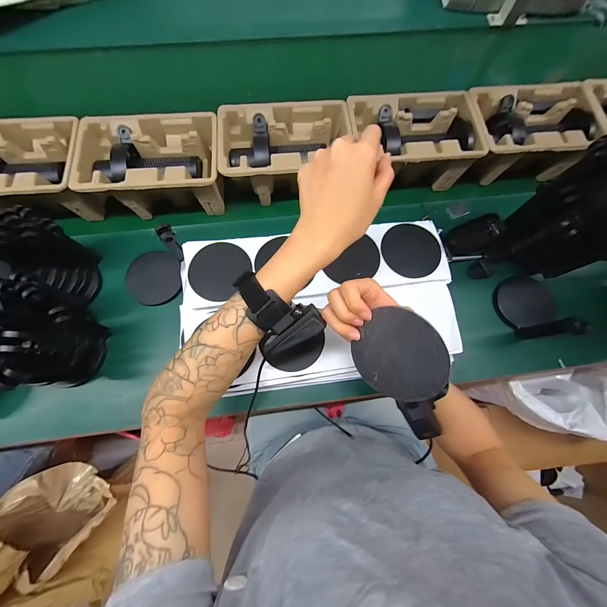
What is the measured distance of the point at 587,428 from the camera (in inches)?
25.72

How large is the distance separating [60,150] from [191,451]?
548 millimetres

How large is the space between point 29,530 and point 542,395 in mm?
1349

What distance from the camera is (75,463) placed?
0.68 metres

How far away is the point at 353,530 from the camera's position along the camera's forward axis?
23.5 centimetres

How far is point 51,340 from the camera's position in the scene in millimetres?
381

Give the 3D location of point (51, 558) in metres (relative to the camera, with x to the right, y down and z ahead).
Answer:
(-0.581, 0.589, 0.633)

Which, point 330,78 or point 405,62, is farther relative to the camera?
point 330,78

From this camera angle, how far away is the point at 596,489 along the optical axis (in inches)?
36.88

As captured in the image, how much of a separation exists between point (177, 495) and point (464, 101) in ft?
2.31

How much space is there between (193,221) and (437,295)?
45.8 cm

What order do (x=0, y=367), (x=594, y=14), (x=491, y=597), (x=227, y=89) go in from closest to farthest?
(x=491, y=597) < (x=0, y=367) < (x=594, y=14) < (x=227, y=89)

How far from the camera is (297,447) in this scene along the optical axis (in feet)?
1.53

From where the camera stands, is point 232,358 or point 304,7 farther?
point 304,7

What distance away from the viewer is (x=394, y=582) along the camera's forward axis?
7.76 inches

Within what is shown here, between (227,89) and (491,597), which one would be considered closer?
(491,597)

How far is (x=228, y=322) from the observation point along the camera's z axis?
25.9 centimetres

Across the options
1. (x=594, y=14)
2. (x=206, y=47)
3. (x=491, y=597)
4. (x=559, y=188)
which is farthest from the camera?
(x=206, y=47)

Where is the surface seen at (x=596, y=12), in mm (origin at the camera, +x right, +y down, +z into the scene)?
(750, -743, 702)

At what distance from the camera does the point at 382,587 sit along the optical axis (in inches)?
7.52

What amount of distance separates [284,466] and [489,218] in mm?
576

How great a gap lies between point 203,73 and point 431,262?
1065 mm

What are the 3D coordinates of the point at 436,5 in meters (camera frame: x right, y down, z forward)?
(0.364, -0.815, 0.751)
